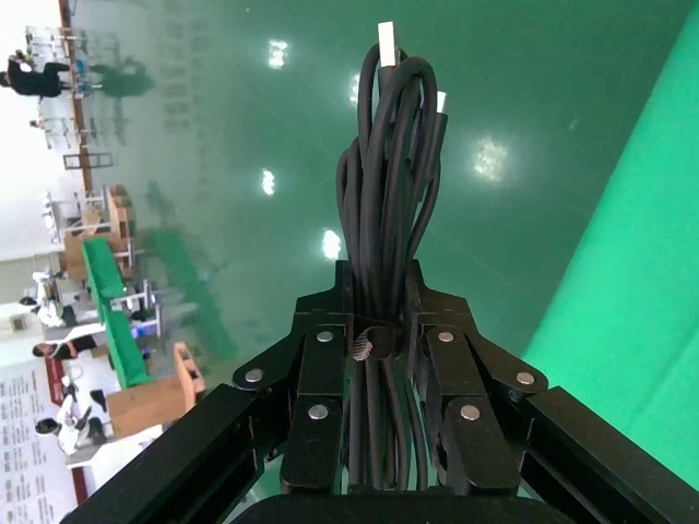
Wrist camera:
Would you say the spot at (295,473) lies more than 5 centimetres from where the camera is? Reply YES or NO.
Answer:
YES
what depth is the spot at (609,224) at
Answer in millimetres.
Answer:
411 millimetres
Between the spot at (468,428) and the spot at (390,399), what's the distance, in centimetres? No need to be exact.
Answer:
7 centimetres
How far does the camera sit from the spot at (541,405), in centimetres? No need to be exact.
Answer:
10 centimetres
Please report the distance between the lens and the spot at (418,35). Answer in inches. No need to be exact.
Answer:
21 inches
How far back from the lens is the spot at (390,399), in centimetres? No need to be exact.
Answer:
16 centimetres
